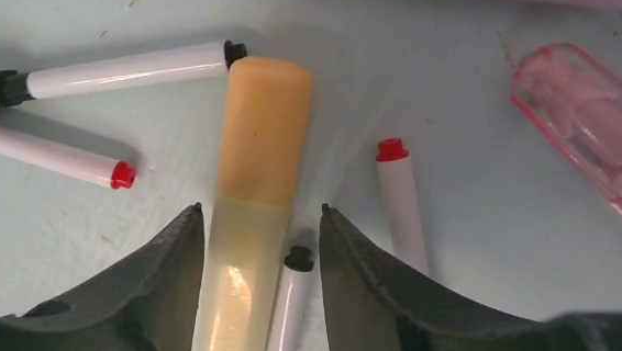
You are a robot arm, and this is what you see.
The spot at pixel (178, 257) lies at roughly 4.0 inches from the camera.
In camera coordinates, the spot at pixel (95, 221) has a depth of 6.4 inches.
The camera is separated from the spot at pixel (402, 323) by 2.6 inches.
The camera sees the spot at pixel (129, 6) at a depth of 5.5 inches.
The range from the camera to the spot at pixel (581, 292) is 6.0 inches.
